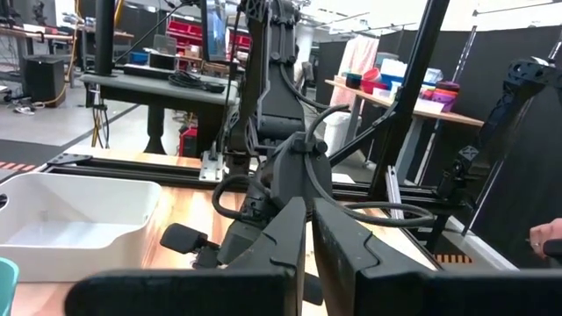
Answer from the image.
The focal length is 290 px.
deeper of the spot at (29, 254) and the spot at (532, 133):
The spot at (532, 133)
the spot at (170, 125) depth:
3.37m
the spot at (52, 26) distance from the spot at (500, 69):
5.22m
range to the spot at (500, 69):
2.26m
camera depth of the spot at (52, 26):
3.80m
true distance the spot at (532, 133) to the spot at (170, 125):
3.42m
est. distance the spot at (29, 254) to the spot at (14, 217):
0.12m
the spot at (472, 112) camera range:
2.41m
